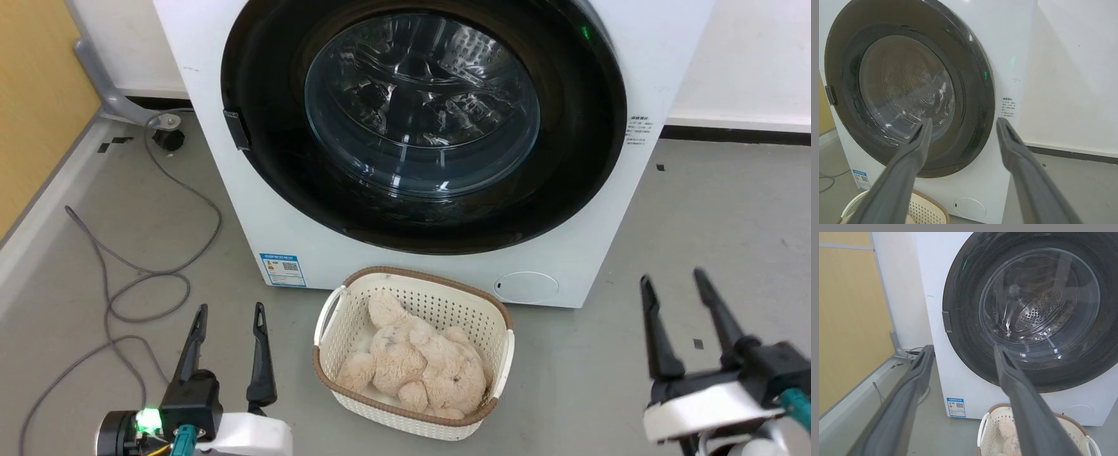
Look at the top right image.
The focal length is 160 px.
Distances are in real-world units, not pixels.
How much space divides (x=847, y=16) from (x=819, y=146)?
1020mm

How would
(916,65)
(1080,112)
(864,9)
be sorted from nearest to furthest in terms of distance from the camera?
(864,9)
(916,65)
(1080,112)

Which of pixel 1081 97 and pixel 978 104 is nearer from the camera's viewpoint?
pixel 978 104

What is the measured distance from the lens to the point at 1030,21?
311 mm

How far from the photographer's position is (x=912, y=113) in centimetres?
49.8

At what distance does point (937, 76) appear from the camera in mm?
424

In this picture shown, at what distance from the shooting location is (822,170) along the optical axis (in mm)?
787

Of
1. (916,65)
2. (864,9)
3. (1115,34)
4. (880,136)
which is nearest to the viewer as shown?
(864,9)

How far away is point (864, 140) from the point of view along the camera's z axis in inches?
18.91

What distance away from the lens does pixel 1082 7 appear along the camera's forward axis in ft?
2.22

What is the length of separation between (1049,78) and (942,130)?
618mm

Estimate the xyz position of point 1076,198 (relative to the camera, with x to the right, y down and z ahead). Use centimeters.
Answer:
(46.4, 37.4, 69.4)

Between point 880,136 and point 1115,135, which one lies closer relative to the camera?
point 880,136

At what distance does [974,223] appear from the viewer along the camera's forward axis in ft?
1.90

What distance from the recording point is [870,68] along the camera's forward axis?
0.45 meters

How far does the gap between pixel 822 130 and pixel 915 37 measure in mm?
1087

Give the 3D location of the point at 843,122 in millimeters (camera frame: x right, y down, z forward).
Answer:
(-383, 31, 472)

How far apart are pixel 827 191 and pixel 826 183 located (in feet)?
0.21

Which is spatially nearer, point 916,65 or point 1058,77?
point 916,65

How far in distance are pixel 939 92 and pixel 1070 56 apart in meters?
0.66

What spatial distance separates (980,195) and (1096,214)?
1.635 feet

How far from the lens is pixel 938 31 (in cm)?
31.6

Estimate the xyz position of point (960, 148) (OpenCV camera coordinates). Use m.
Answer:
(-0.022, 0.091, 0.405)
